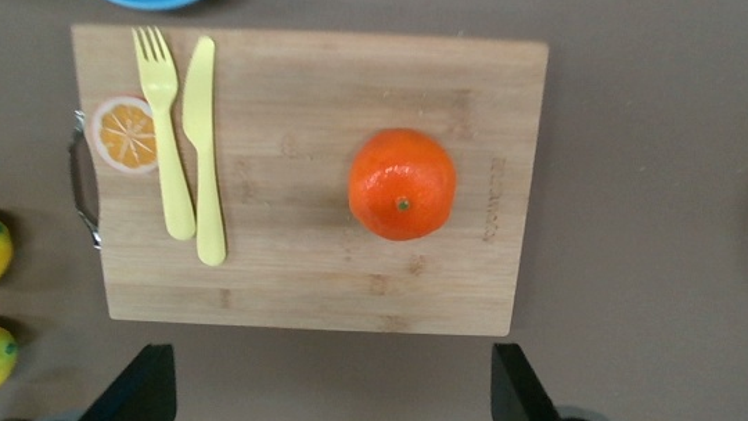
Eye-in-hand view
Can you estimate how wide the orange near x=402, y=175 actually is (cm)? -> 6.9 cm.
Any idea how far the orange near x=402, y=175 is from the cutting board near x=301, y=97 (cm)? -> 9.5 cm.
